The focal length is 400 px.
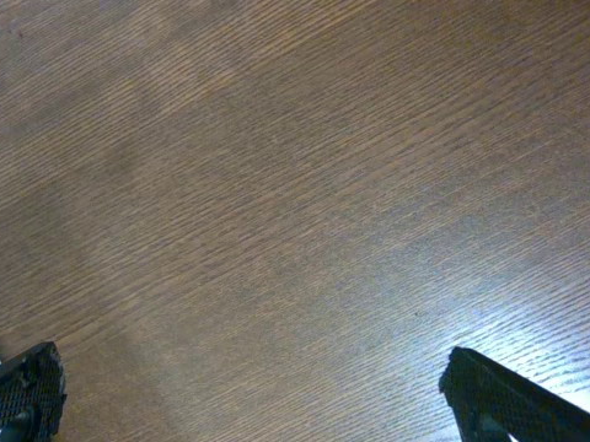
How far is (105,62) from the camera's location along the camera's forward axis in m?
0.237

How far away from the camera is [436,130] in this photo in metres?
0.253

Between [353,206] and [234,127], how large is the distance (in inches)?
3.47

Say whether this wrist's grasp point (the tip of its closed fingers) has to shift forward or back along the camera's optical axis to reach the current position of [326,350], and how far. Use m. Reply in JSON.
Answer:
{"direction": "forward", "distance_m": 0.155}

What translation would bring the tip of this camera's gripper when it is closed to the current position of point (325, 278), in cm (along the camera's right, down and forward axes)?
(2.8, 0.1, 15.5)

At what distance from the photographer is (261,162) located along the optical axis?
0.804 feet

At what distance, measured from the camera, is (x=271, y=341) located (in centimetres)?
24.7

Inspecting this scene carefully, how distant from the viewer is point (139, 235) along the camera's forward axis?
0.240m

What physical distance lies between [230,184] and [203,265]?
53 mm

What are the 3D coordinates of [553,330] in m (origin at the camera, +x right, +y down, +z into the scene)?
(0.157, 0.067, 0.260)

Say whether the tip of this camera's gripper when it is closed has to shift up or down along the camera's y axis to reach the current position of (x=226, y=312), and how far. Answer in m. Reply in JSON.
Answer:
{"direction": "down", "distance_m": 0.022}

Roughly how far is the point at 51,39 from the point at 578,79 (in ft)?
1.072

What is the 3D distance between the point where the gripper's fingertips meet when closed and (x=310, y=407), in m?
0.176

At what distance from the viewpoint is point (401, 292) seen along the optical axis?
0.829ft

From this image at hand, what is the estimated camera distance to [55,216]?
23.5cm

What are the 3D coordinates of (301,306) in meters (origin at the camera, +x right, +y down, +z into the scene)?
(0.004, 0.053, 0.248)

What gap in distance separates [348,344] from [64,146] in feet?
0.708

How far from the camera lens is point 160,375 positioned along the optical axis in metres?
0.242

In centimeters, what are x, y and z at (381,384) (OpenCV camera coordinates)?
(5.3, 10.1, 25.2)

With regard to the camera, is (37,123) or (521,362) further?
(521,362)

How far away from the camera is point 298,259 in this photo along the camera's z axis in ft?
0.812

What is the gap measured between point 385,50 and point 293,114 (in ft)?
0.226

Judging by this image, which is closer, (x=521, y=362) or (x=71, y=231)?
(x=71, y=231)

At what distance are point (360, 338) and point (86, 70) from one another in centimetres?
23.9
